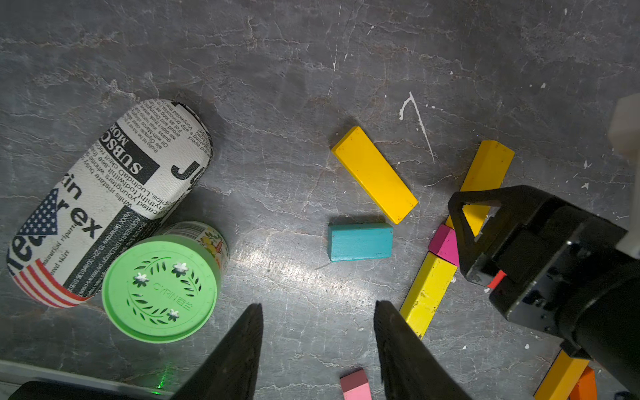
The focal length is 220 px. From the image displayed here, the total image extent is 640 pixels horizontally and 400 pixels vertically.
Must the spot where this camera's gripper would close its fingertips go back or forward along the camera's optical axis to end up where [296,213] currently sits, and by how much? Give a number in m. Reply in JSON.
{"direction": "forward", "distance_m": 0.114}

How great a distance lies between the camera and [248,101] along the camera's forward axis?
18.8cm

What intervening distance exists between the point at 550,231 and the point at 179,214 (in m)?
0.254

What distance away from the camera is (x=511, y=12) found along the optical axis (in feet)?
0.716

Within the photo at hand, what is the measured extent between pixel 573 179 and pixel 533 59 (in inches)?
5.62

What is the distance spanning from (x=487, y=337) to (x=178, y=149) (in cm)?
38.0

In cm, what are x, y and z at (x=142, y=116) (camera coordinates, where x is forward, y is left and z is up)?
(14.9, 11.8, 4.7)

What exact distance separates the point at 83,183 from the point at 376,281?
0.249 meters

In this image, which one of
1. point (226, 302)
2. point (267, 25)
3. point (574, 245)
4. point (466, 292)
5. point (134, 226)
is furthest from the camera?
point (466, 292)

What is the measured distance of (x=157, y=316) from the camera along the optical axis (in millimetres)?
149

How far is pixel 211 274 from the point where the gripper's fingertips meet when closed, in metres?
0.091

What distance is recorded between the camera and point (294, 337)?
8.91 inches

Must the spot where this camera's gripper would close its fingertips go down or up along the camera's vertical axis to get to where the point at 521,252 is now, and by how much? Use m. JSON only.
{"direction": "up", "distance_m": 0.018}

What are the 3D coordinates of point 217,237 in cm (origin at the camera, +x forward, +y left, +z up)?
(18.5, 8.5, -3.6)

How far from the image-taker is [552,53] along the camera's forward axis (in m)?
0.233

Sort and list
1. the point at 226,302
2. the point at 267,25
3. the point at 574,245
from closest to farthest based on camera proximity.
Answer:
1. the point at 574,245
2. the point at 267,25
3. the point at 226,302

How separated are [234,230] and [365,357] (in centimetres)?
19.3

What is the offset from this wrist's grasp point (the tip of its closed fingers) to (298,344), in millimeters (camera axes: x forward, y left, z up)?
(133, 21, -96)

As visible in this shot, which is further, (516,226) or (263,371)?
(263,371)

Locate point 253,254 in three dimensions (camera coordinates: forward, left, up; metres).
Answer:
(0.207, 0.061, -0.054)

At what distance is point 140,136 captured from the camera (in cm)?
14.7

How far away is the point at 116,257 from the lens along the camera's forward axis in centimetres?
15.2

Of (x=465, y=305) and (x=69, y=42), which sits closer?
(x=69, y=42)

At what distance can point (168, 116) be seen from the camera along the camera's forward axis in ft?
0.496

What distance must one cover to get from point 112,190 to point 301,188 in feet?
0.437

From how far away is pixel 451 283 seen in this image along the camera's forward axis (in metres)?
0.253

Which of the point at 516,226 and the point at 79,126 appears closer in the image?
the point at 516,226
